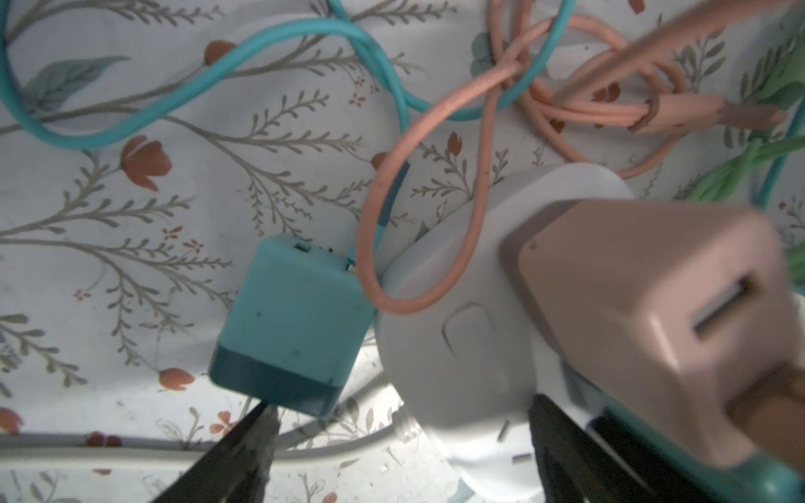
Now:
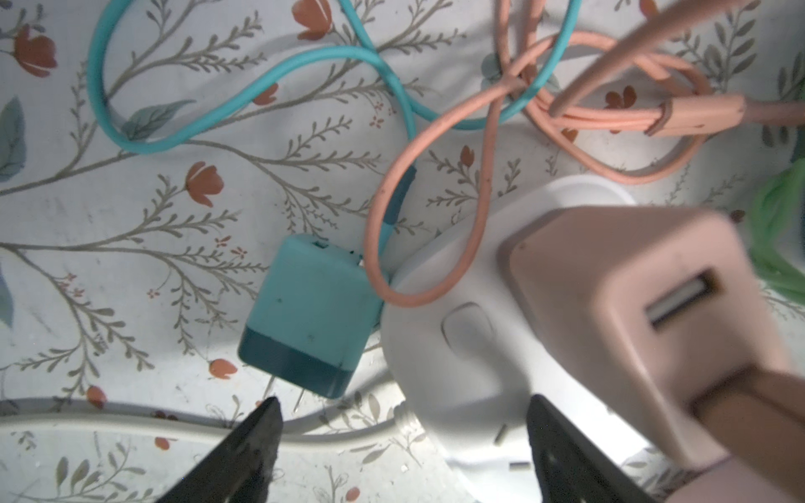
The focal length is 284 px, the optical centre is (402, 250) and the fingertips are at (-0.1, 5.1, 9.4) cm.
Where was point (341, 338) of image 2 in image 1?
[331, 352]
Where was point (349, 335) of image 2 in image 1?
[340, 348]
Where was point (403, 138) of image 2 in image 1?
[387, 120]
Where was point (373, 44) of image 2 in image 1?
[351, 10]
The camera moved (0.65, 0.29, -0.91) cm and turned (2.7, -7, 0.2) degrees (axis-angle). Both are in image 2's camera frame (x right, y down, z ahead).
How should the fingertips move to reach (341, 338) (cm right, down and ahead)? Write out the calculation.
In image 1: (331, 352)
Lens distortion: small, but non-square pixels can throw off triangulation
Depth by eye ≈ 9.7 cm
Right of the camera ≈ -2.1 cm
Down from the camera ≈ 2.8 cm
Offset = (right, down, depth) − fingertips = (-2.1, 2.8, 9.7) − (-0.1, 5.1, 9.4) = (-2.0, -2.3, 0.3) cm
Is that point where the fingertips would close? no
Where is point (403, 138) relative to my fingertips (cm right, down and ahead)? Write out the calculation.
In image 1: (387, 120)
Lens distortion: small
With the camera's turn undone = (387, 120) rotated by (-2.7, 7, -0.2) degrees = (421, 136)
Shift in x = 421 − 403 = 18 px
Pixels from centre = 421 − 402 = 19 px
Depth = (focal length × move right − pixels from centre × move ahead) ÷ shift = (284 × 0.65 − 19 × (-0.91)) ÷ 18 = (184.6 − (-17.29)) ÷ 18 = 201.89 ÷ 18 = 11.2 cm
Right of the camera ≈ 0.0 cm
Down from the camera ≈ -4.2 cm
Offset = (right, down, depth) − fingertips = (0.0, -4.2, 11.2) − (-0.1, 5.1, 9.4) = (0.1, -9.3, 1.8) cm
Is that point where the fingertips would close? no
